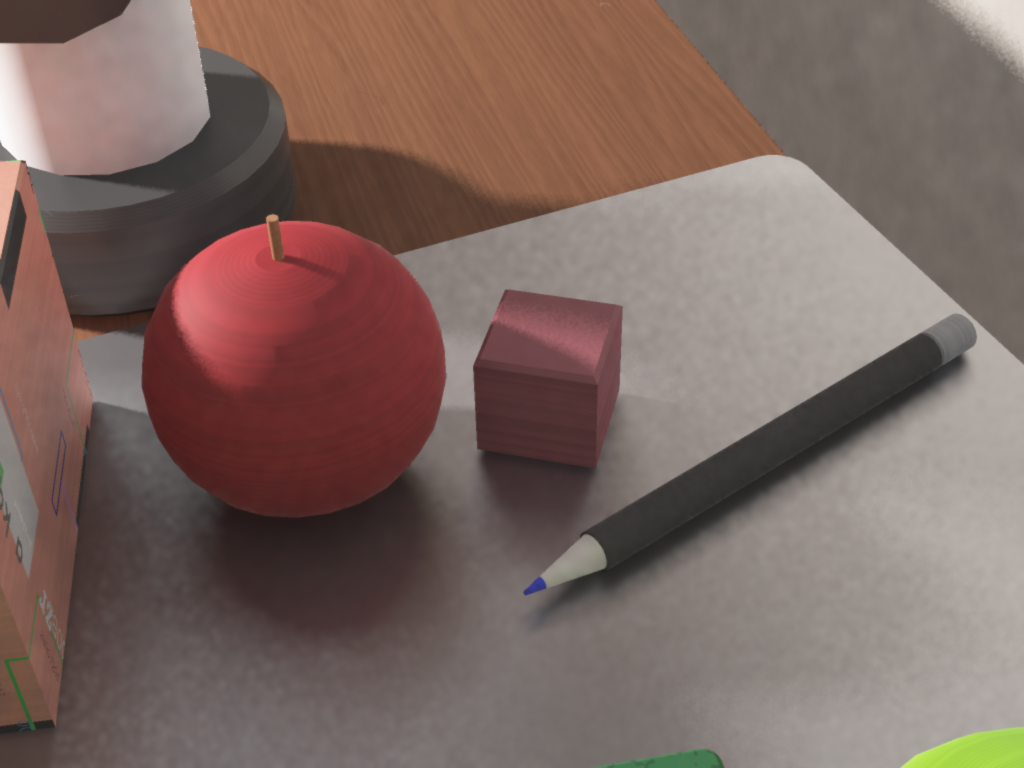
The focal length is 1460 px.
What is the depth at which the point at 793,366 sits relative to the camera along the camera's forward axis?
1.234 ft

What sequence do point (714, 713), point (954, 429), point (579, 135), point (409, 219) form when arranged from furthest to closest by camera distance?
1. point (579, 135)
2. point (409, 219)
3. point (954, 429)
4. point (714, 713)

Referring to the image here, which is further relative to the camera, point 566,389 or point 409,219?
point 409,219

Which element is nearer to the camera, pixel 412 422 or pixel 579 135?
pixel 412 422

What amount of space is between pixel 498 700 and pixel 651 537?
0.05 metres

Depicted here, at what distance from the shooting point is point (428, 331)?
32.0cm

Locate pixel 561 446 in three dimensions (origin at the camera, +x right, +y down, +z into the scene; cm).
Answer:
(1.2, 1.5, 34.6)

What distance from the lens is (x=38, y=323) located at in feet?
1.05

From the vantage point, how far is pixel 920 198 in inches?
35.24

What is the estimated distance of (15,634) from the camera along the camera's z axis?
0.907 ft

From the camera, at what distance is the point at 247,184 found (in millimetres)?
395

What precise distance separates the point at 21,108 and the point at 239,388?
0.429 ft

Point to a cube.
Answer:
(548, 377)

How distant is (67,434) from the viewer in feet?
1.10

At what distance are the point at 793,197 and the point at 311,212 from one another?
0.14 m

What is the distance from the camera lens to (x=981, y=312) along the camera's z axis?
2.808 feet

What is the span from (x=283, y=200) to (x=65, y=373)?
9.8cm

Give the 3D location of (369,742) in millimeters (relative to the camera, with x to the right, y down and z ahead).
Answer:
(-29, 72, 293)
